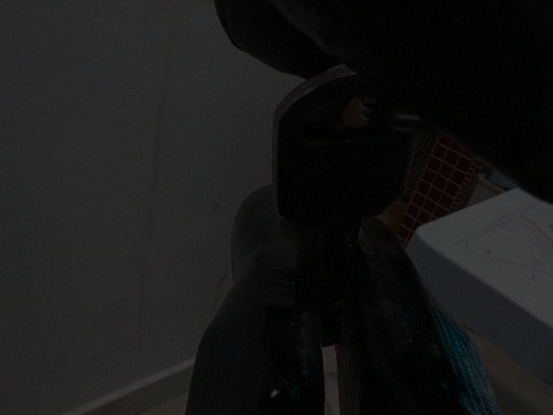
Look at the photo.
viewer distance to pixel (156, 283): 84 centimetres
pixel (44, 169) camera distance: 60 centimetres
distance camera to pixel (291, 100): 7 centimetres
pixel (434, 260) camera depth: 40 centimetres
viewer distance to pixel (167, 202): 77 centimetres
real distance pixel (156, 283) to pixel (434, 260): 57 centimetres
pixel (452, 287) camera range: 39 centimetres
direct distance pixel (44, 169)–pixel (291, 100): 61 centimetres
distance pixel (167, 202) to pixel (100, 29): 29 centimetres
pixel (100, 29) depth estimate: 56 centimetres
